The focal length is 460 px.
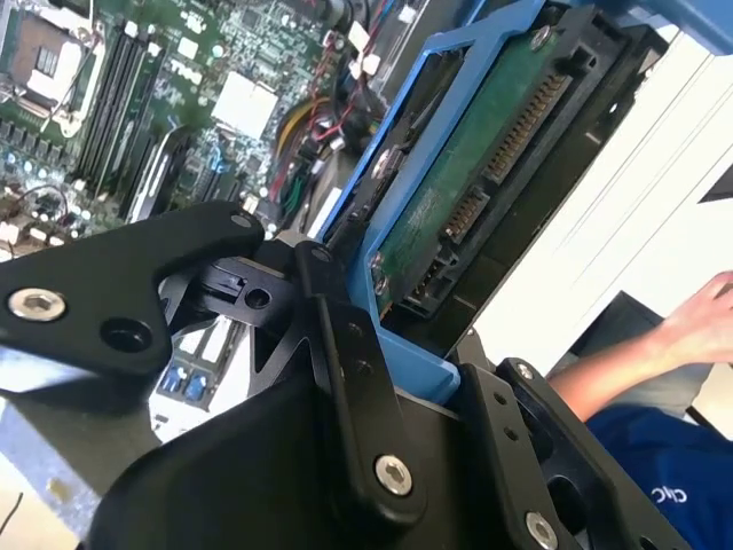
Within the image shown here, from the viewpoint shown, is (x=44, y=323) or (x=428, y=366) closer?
(x=44, y=323)

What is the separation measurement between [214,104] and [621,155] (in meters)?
0.420

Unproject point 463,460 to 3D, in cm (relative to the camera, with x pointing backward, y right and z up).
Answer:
(-8.9, 1.9, -3.7)

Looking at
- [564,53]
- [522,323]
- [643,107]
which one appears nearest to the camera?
[564,53]

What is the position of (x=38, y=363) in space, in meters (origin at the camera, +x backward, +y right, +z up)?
(-0.060, -0.044, -0.012)

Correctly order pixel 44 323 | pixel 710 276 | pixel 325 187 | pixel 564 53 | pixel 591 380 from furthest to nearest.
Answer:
pixel 591 380 > pixel 710 276 > pixel 325 187 > pixel 564 53 > pixel 44 323

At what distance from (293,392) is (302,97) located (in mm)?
384

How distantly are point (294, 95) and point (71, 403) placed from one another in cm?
39.6

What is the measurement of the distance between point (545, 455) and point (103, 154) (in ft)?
1.501

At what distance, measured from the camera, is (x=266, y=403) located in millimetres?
76

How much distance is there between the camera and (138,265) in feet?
0.269

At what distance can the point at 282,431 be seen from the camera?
0.073 metres

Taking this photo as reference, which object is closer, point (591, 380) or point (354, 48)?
point (354, 48)

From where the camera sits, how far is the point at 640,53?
9.6 centimetres

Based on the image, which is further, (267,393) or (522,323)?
(522,323)

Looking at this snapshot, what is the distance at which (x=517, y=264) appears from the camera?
11.3 centimetres

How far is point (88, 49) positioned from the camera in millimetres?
385

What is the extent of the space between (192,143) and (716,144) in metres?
0.549

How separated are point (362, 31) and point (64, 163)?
306mm

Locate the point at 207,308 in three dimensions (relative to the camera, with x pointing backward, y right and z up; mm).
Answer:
(-109, -38, -9)

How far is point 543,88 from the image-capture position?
103 millimetres

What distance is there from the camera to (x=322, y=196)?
33.5 centimetres

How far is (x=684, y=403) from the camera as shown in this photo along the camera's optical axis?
1.017 m
